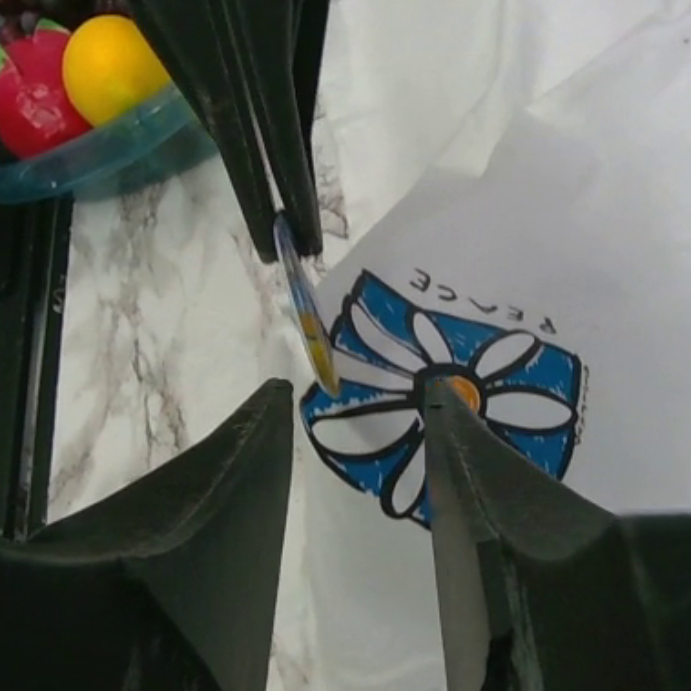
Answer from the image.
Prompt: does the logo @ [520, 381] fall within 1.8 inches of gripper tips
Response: Nope

